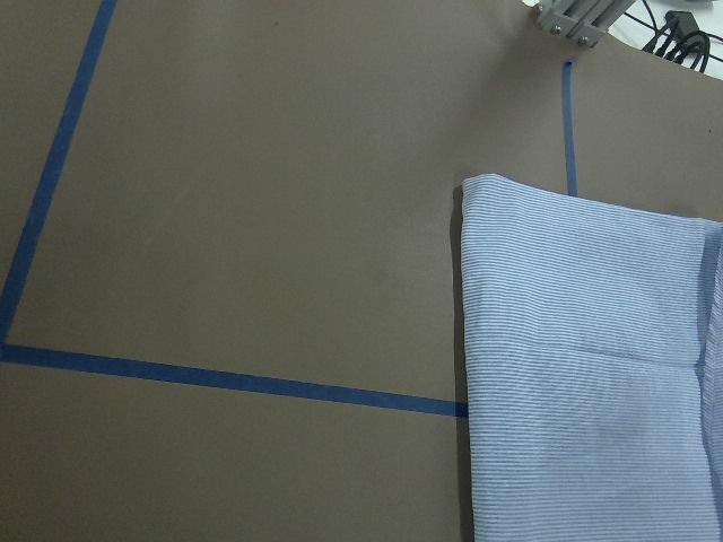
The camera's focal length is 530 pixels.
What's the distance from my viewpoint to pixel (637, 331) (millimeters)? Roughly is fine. 434
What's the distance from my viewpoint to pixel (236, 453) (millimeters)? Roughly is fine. 309
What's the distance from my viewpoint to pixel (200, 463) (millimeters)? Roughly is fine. 301
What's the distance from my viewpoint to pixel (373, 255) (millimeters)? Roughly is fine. 379
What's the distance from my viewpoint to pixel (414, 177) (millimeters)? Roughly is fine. 413
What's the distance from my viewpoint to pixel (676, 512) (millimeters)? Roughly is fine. 383
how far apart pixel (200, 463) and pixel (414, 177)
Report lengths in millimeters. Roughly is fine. 253
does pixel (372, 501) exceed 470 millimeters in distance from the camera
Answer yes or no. no
